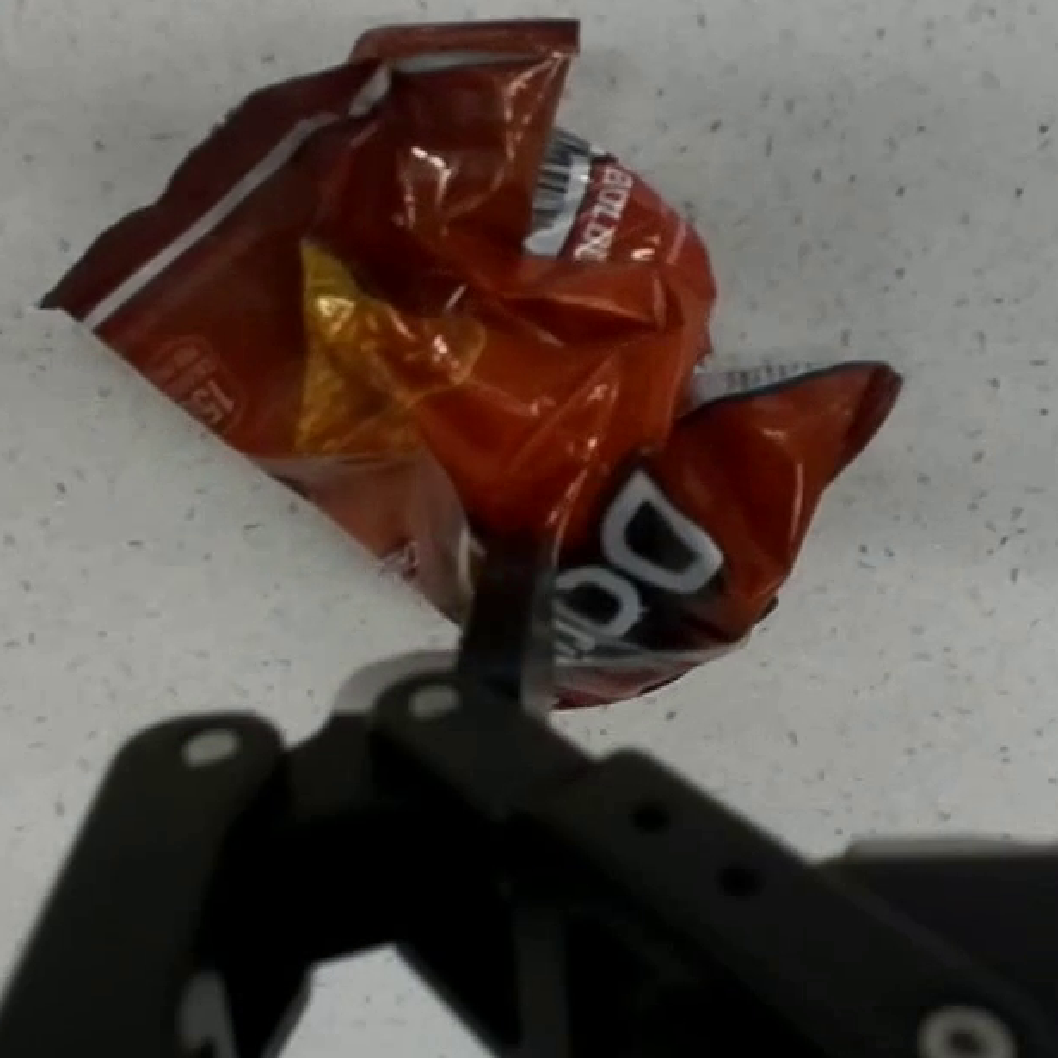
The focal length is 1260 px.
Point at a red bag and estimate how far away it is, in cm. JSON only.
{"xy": [522, 339], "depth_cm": 20.8}
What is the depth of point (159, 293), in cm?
24.1
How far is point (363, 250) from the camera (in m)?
0.208
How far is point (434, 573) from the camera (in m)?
0.223
